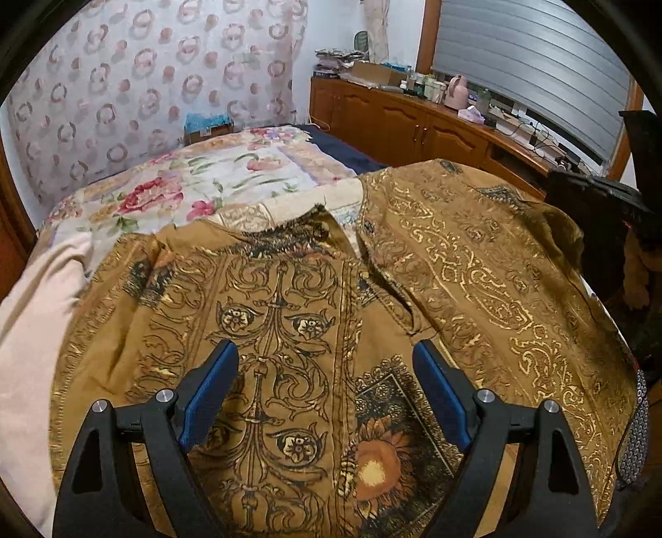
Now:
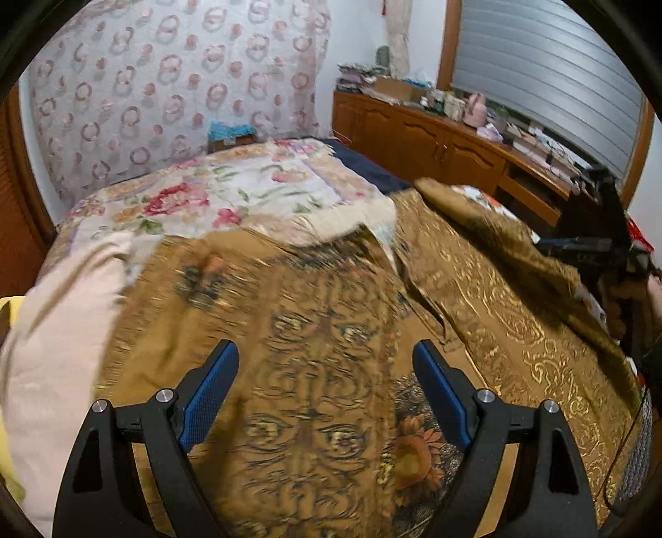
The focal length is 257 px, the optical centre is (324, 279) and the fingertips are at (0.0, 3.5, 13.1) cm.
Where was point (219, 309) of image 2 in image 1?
[162, 305]
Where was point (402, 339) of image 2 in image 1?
[364, 330]
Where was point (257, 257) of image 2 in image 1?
[208, 247]
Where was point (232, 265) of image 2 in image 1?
[181, 257]
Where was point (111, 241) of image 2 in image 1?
[70, 243]
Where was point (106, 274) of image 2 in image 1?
[64, 277]
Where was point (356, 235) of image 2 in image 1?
[312, 217]
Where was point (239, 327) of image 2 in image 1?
[184, 323]
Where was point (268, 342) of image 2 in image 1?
[214, 338]
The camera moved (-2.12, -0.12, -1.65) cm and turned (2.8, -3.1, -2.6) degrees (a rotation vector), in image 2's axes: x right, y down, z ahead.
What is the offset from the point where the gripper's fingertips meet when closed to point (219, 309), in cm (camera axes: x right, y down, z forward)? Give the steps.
Match in image 1: (162, 305)
Lens distortion: too large to triangulate
Estimated depth ~ 15.2 cm
Right of the camera ~ -6.7 cm
Down from the camera ~ 1.9 cm
Offset = (right, down, depth) - fingertips = (-6.7, 1.9, 15.2) - (0.0, 3.5, 13.1) = (-6.7, -1.6, 2.1) cm
Would closing now pinch that exact spot? no
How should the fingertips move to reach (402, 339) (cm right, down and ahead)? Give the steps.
Match in image 1: (364, 330)
Lens distortion: too large to triangulate
Estimated depth ~ 15.6 cm
Right of the camera ~ 5.0 cm
Down from the camera ~ 3.8 cm
Offset = (right, down, depth) - fingertips = (5.0, 3.8, 15.6) - (0.0, 3.5, 13.1) = (5.0, 0.3, 2.5) cm
Would closing now pinch that exact spot? no
